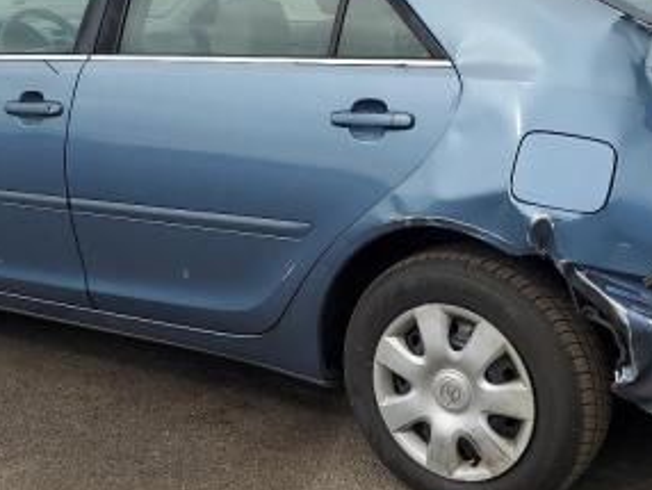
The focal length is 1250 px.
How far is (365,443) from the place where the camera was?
3625 millimetres

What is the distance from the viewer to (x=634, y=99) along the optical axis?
110 inches

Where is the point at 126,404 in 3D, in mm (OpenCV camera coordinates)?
(-621, 496, 3931)

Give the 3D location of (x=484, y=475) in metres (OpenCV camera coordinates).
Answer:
(0.39, 0.57, 3.09)

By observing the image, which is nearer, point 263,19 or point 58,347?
point 263,19

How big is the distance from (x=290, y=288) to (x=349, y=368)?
26 centimetres

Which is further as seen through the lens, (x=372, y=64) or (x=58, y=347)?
(x=58, y=347)

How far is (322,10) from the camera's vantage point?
3294 mm

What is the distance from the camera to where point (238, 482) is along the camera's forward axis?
11.2ft

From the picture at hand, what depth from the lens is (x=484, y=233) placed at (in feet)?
9.58

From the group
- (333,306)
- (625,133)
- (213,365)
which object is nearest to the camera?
(625,133)

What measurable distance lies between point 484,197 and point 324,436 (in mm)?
1086

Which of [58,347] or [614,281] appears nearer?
[614,281]

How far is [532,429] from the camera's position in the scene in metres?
2.97

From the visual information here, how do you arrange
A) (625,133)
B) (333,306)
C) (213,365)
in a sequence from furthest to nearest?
(213,365) > (333,306) > (625,133)

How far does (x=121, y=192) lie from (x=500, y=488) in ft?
4.42

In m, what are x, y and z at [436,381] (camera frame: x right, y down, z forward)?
(0.27, 0.34, 3.10)

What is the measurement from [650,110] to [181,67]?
136 cm

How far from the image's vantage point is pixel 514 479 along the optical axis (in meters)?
3.04

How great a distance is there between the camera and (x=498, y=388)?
3003 millimetres

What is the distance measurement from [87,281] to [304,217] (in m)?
0.88

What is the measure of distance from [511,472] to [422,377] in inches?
12.5

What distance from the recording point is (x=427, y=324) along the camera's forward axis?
3082 mm
